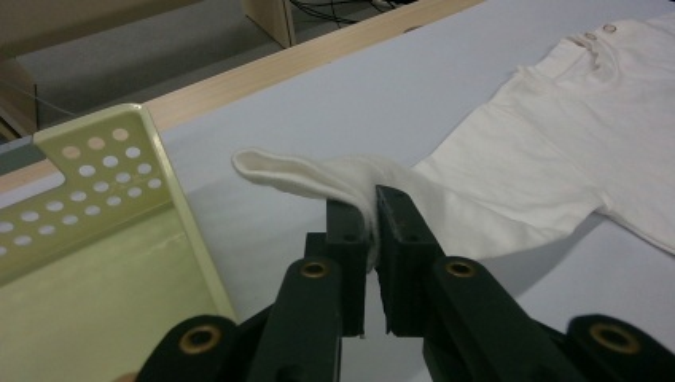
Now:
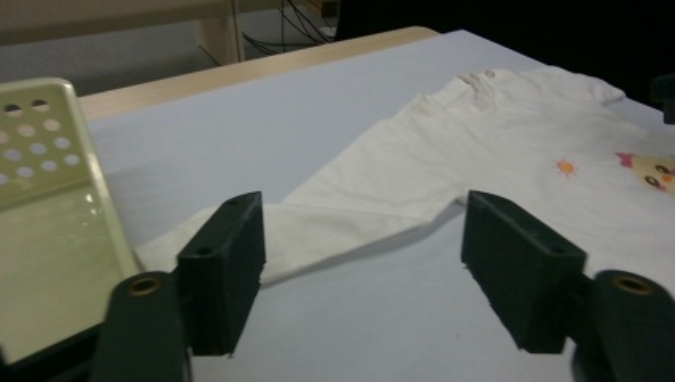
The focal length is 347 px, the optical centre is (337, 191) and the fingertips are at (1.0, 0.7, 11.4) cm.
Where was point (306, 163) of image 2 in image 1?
[397, 164]
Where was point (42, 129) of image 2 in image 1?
[124, 158]
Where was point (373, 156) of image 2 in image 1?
[475, 153]
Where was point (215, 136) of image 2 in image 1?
[292, 139]
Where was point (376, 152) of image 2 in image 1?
[478, 146]
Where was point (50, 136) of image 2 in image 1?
[132, 163]
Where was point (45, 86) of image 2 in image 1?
[123, 114]
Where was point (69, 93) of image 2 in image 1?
[145, 116]
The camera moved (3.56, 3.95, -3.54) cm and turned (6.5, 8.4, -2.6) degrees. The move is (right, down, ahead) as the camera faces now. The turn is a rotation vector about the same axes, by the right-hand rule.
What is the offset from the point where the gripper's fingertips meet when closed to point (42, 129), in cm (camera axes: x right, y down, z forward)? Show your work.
Same point in image 1: (124, 158)
Lens distortion: small
Corrected for the turn = (124, 158) rotated by (-6.5, -8.4, 2.6) degrees = (49, 184)
Disparity in y = 184 − 129 = 55 px
Pixels from centre = 184 − 191 = -7 px
Depth = (focal length × move down − pixels from centre × move ahead) / disparity = (347 × 3.95 − (-7) × (-3.54)) / 55 = (1370.65 − 24.78) / 55 = 1345.87 / 55 = 24.5 cm
Right of the camera ≈ -21.1 cm
Down from the camera ≈ -4.4 cm
From the fingertips = (right, down, depth) − fingertips = (-21.1, -4.4, 24.5) − (1.0, 0.7, 11.4) = (-22.1, -5.1, 13.1) cm
Between the fingers? no
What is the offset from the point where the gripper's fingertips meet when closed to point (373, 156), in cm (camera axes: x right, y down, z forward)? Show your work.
Same point in image 1: (475, 153)
Lens distortion: small
Corrected for the turn = (475, 153) rotated by (-6.5, -8.4, 2.6) degrees = (419, 198)
Disparity in x = 419 − 373 = 46 px
Pixels from centre = 419 − 337 = 82 px
Depth = (focal length × move right − pixels from centre × move ahead) / disparity = (347 × 3.56 − 82 × (-3.54)) / 46 = (1235.32 − (-290.28)) / 46 = 1525.6 / 46 = 33.2 cm
Right of the camera = (x − centre x) × depth / focal length = (373 − 337) × 33.2 / 347 = 3.4 cm
Down from the camera = (y − centre y) × depth / focal length = (156 − 191) × 33.2 / 347 = -3.3 cm
From the fingertips = (right, down, depth) − fingertips = (3.4, -3.3, 33.2) − (1.0, 0.7, 11.4) = (2.4, -4.0, 21.8) cm
Between the fingers? no
